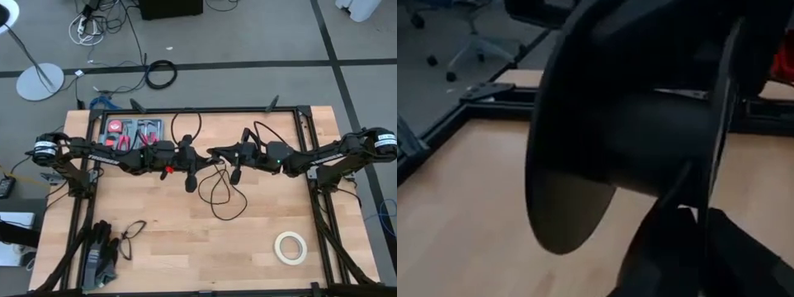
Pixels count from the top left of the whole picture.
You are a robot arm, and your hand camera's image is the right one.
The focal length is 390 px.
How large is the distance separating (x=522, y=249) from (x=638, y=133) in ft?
0.969

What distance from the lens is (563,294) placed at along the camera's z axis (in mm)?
323

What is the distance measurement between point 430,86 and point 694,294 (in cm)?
284.6

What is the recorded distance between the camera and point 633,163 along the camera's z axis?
104 mm

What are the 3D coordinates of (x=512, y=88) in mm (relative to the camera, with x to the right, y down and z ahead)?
(-122, -90, 626)

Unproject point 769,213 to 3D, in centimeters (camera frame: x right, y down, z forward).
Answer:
(17.5, 6.6, 37.2)

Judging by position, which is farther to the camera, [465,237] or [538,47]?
[538,47]

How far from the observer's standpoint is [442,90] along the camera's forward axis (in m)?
2.610

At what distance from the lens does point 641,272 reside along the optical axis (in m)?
0.068

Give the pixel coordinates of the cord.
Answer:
(719, 137)

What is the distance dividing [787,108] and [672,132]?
487mm

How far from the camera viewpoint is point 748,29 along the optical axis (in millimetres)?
124

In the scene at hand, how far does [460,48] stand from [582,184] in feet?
10.997

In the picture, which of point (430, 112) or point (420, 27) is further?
point (420, 27)

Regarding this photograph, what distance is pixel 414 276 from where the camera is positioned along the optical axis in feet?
1.172

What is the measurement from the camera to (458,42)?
3.396m

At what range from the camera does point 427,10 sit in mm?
4126

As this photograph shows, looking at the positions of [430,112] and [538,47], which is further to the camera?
[538,47]
